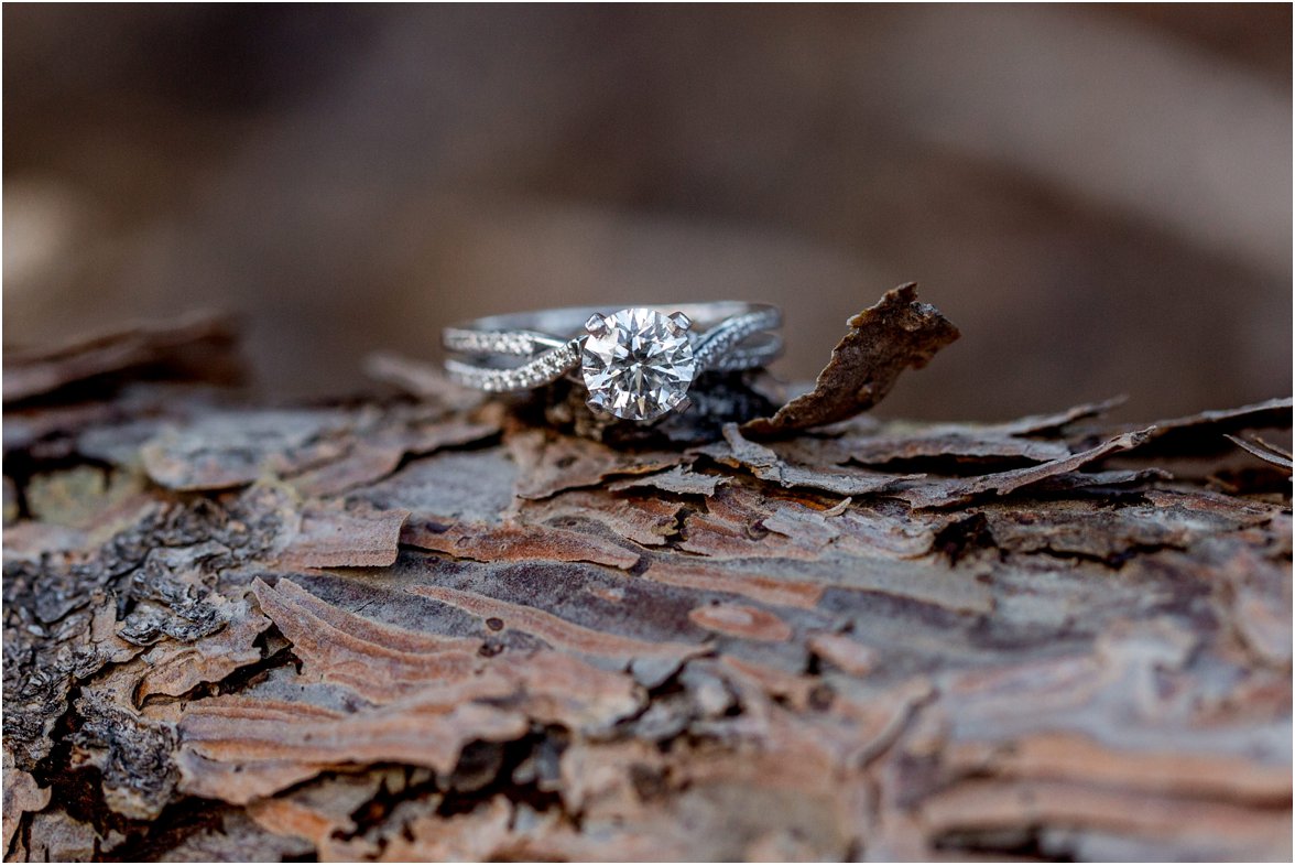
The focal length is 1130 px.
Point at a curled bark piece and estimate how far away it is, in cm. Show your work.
Location: (1014, 477)
Opposite edges: (898, 497), (1146, 438)
Size in the image = √((1146 − 898)² + (497 − 438)²) = 255 px
True size ≈ 1.3 cm
Distance = focal length × true size ÷ size in the image = 1130 × 1.3 ÷ 255 = 5.8 cm
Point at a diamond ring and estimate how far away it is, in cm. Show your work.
Location: (616, 349)
Opposite edges: (447, 360), (781, 342)
Size in the image = √((781 − 447)² + (360 − 342)²) = 334 px
True size ≈ 2.0 cm
Distance = focal length × true size ÷ size in the image = 1130 × 2.0 ÷ 334 = 6.8 cm
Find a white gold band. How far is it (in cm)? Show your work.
Location: (566, 339)
Opposite edges: (449, 353), (779, 326)
Size in the image = √((779 − 449)² + (353 − 326)²) = 331 px
True size ≈ 2.1 cm
Distance = focal length × true size ÷ size in the image = 1130 × 2.1 ÷ 331 = 7.2 cm
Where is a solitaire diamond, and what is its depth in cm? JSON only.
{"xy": [638, 363], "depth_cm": 6.3}
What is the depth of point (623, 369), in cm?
6.3
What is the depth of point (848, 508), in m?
0.057
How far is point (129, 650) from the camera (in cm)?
5.9
